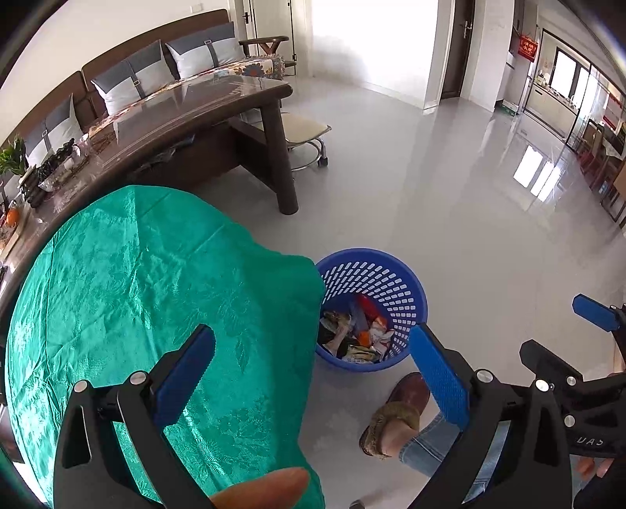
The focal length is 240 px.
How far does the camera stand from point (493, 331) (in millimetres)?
625

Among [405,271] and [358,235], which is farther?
[358,235]

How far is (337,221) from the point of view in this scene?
0.882 m

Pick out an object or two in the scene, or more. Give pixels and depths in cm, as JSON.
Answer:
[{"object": "blue plastic basket", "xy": [385, 282], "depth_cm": 55.0}, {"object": "brown slipper", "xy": [398, 410], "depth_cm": 44.4}, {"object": "green cloth", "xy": [129, 282], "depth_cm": 23.3}]

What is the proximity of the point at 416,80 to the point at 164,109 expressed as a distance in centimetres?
199.6

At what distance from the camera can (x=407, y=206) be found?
0.930m

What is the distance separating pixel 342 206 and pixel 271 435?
868 millimetres

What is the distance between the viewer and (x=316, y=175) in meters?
1.041

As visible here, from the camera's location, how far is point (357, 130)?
1.322 metres

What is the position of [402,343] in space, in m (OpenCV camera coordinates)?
(0.192, 0.175, 0.472)

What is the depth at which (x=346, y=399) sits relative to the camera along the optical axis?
21.69 inches

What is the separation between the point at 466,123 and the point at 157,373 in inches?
98.42

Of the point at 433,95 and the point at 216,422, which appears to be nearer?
the point at 216,422

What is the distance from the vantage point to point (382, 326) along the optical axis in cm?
59.5

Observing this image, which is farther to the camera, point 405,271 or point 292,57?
point 292,57

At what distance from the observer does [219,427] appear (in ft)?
0.504

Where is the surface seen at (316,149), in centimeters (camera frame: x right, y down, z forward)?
(1.9, -53.5, 104.7)

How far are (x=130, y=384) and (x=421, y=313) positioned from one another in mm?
468
